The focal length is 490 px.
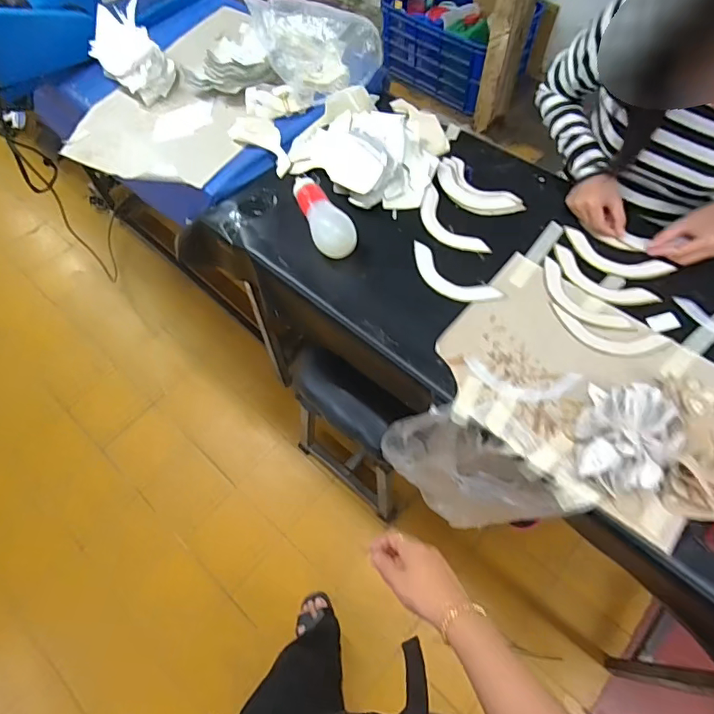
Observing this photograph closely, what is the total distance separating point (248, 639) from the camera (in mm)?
1274

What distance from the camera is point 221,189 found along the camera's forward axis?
0.910 meters

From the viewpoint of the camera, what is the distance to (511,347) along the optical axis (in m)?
0.747

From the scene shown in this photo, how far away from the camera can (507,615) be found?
1.273 meters

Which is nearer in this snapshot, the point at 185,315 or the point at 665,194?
the point at 665,194

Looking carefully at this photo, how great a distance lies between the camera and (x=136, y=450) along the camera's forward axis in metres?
1.462

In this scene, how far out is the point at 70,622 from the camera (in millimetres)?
1241

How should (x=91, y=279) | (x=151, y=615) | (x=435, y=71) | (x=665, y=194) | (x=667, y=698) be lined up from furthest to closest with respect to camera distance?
(x=435, y=71) → (x=91, y=279) → (x=151, y=615) → (x=667, y=698) → (x=665, y=194)

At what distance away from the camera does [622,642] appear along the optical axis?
46.35 inches

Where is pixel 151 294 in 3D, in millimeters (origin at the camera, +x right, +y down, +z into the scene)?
(-742, -228, 1720)

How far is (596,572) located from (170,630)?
3.620 ft

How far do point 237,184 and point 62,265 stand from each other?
4.133ft

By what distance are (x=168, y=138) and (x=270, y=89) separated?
233 mm

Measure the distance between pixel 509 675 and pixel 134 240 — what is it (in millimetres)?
1832

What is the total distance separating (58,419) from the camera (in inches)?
59.36

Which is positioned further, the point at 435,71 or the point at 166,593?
the point at 435,71

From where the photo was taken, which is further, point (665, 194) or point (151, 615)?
point (151, 615)

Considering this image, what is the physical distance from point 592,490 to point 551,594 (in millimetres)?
802

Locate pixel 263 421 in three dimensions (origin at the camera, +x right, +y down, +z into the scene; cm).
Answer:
(-28.7, 19.4, 147.3)

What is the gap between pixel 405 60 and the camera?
6.914 ft

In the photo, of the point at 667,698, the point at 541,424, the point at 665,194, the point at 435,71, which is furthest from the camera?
the point at 435,71

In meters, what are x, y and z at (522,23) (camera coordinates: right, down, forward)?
(0.560, -1.133, 1.641)

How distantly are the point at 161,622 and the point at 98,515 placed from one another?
343 millimetres
